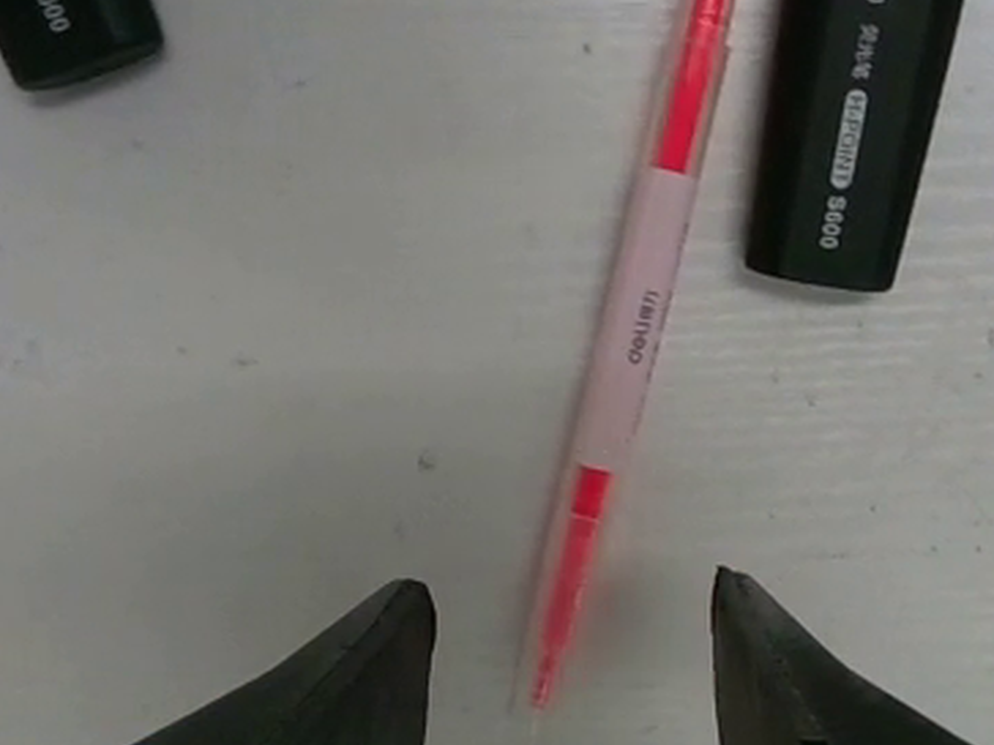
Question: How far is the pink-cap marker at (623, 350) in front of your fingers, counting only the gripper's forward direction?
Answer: 48 millimeters.

